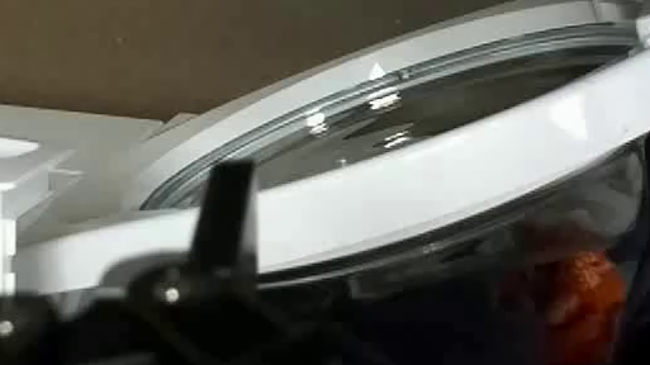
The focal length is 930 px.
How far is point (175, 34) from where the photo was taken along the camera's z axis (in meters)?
1.103

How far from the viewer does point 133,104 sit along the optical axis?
1140 millimetres

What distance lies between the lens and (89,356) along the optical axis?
11.3 centimetres

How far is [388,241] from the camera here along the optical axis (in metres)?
0.448

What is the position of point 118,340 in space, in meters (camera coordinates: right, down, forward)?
(-0.025, 0.019, 0.114)

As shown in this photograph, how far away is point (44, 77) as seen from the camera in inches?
45.03

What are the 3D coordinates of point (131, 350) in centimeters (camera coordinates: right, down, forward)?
(-2.3, 2.0, 11.3)

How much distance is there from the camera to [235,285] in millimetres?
123

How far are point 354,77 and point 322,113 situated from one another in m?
0.040

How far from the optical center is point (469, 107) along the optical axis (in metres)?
0.742

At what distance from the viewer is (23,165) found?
484 millimetres

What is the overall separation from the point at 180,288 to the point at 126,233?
37.1 centimetres

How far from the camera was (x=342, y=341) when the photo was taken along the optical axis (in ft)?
0.325

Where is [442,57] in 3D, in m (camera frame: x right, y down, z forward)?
(0.097, -0.103, 0.758)

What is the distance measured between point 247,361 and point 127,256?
1.302 ft
